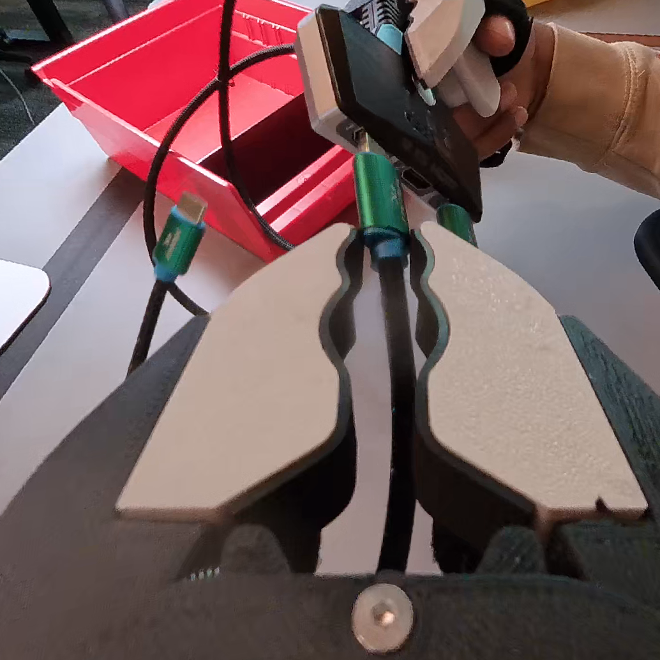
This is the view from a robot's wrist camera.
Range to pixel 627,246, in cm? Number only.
38.4
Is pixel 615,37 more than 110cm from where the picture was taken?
nope
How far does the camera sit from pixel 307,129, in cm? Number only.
45.1
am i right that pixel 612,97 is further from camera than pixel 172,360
yep
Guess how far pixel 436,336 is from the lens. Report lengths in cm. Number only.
9.3
